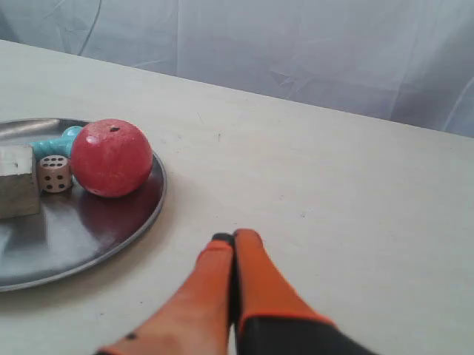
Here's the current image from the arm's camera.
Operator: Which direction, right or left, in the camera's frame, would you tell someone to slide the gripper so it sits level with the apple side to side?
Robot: Left
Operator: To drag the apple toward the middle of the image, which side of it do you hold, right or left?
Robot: Right
